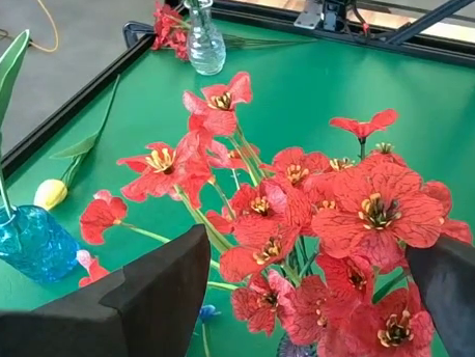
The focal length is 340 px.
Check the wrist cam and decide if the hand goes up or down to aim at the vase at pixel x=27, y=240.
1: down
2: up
1
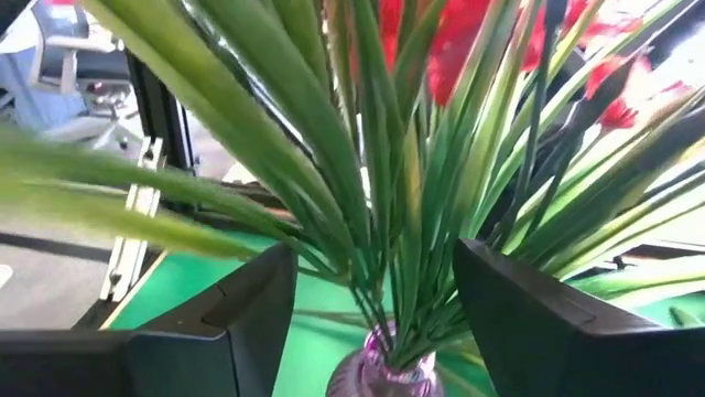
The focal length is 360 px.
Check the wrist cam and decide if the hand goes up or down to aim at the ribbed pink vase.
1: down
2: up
1
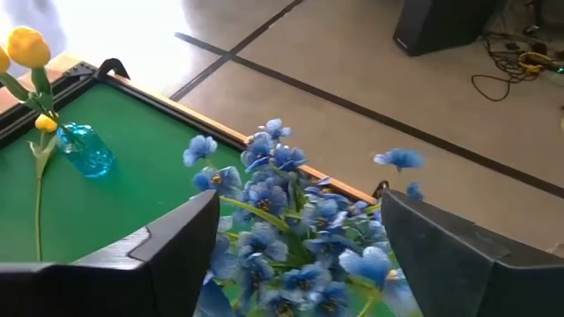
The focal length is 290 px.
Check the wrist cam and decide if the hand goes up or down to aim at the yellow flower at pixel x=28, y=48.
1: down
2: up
2
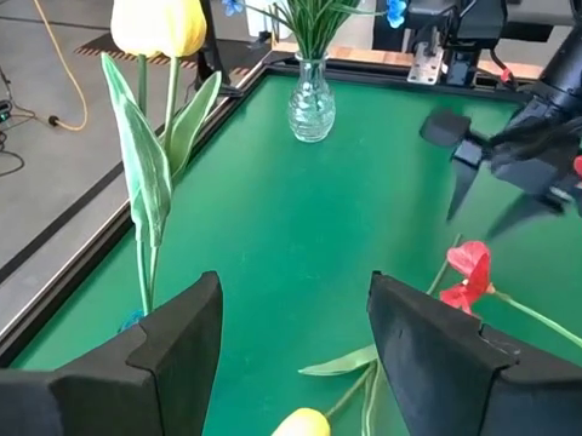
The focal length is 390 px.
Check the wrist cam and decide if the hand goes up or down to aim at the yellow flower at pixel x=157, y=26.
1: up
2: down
1
